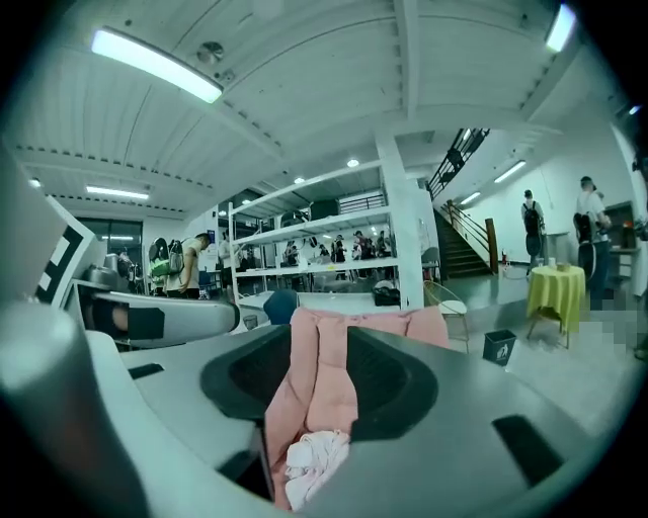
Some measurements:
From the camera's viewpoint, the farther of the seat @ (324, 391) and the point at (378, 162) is the point at (378, 162).
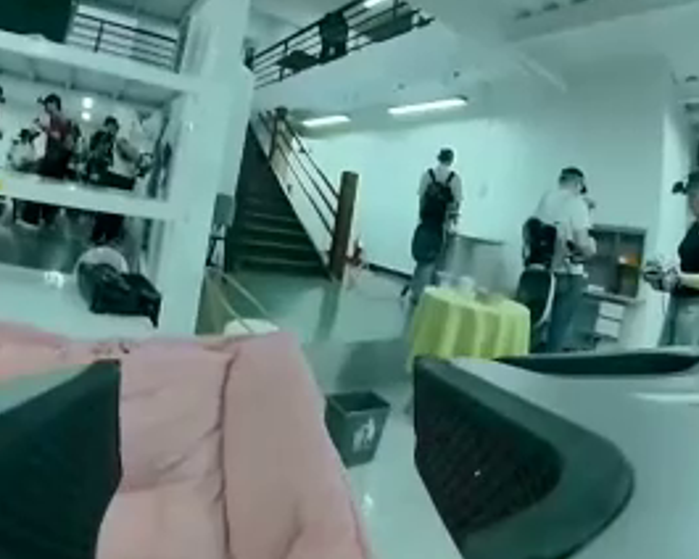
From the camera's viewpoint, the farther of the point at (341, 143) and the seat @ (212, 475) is the point at (341, 143).
